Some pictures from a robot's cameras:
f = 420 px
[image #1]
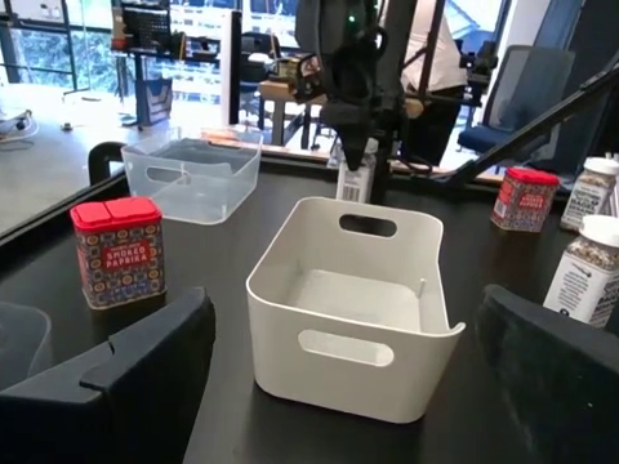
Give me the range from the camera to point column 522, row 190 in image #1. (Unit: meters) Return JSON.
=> {"answer_m": 0.641}
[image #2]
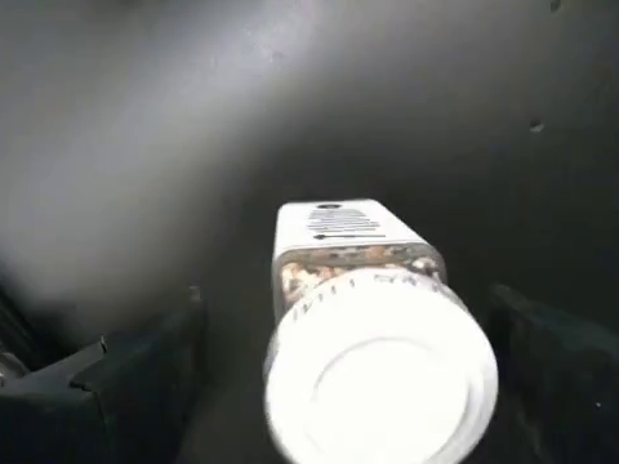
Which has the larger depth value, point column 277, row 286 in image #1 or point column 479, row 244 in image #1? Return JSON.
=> {"answer": "point column 479, row 244 in image #1"}
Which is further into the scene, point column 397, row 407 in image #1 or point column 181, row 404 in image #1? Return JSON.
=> {"answer": "point column 397, row 407 in image #1"}
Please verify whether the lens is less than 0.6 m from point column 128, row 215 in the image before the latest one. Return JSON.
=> {"answer": true}
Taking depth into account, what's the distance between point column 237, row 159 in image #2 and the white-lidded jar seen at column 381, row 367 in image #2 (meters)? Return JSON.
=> {"answer_m": 0.117}
